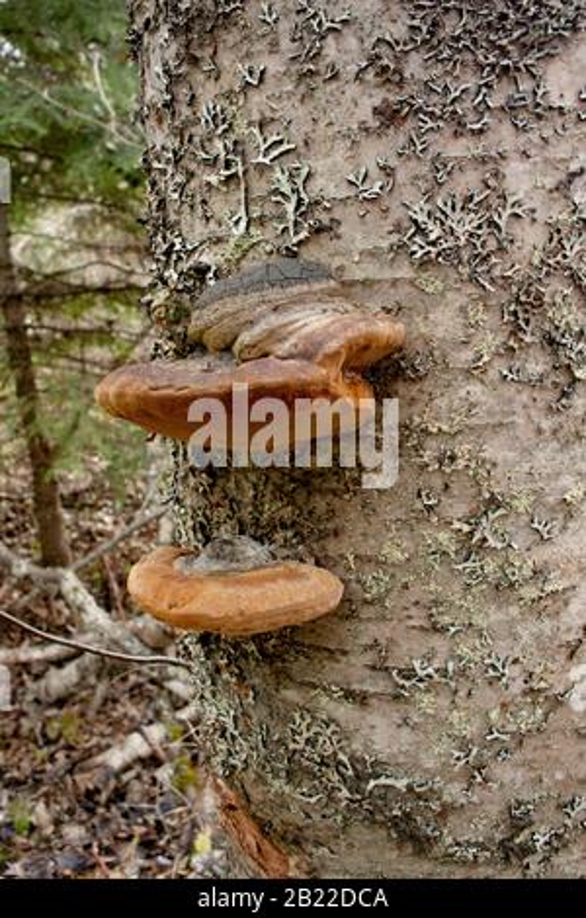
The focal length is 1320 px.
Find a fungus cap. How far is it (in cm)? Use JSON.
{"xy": [217, 381], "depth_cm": 66.8}
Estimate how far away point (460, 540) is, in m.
0.77
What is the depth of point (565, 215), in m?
0.75
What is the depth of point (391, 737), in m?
0.80
